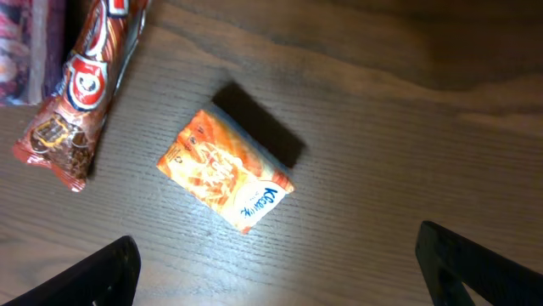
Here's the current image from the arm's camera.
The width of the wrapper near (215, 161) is 7 cm.
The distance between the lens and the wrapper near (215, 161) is 16 cm.
